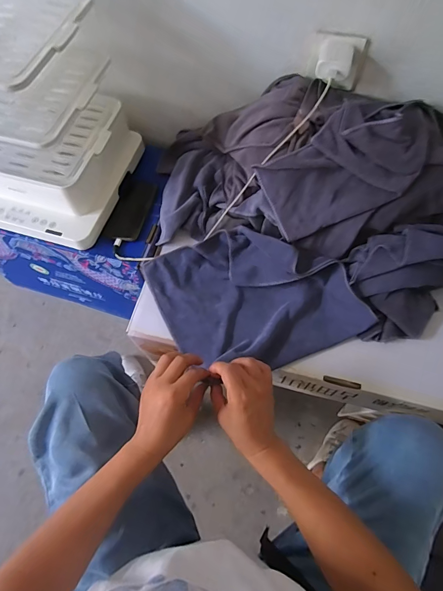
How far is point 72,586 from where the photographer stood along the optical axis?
0.35 metres

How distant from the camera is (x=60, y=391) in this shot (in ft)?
1.55

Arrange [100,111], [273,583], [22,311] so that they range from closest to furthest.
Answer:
[273,583] → [100,111] → [22,311]

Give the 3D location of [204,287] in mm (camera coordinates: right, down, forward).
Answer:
(-32, -15, 633)

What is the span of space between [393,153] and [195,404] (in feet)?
1.57

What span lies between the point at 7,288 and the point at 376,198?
1.08 meters

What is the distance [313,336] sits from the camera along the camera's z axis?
0.59 metres

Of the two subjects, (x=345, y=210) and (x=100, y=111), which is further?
(x=100, y=111)

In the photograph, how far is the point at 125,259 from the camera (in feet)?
2.23

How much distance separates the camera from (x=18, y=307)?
1.05 m

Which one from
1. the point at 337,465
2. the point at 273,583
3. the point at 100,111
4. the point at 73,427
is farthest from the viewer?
the point at 100,111

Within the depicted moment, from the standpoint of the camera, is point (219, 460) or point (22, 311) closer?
point (219, 460)

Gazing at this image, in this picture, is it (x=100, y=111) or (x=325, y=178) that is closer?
(x=325, y=178)

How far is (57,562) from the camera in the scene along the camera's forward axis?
0.35 metres

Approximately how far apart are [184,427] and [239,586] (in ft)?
0.58

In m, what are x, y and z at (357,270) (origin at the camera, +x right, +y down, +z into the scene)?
(0.233, -0.043, 0.581)

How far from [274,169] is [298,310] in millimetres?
246

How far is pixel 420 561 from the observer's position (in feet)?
1.40

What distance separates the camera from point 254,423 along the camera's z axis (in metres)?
0.42

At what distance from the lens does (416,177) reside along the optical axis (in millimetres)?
529

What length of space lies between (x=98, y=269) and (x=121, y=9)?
0.47m

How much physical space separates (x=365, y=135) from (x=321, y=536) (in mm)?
544

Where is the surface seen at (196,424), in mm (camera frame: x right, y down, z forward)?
(-65, 337, 884)
